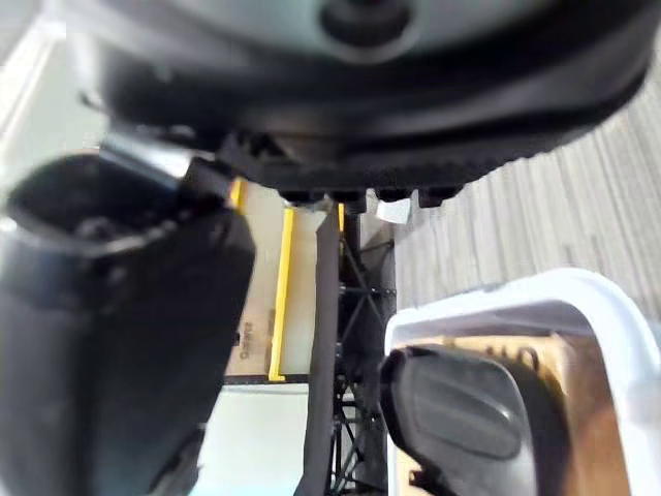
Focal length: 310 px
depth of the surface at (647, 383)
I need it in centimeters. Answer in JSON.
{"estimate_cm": 19.0}
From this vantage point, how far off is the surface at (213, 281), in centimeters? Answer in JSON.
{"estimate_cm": 6.1}
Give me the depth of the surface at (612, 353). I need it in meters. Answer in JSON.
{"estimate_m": 0.208}
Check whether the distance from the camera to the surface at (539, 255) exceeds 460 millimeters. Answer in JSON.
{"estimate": true}
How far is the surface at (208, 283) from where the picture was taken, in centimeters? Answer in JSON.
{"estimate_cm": 6.1}
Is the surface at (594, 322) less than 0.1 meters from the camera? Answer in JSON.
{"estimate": false}
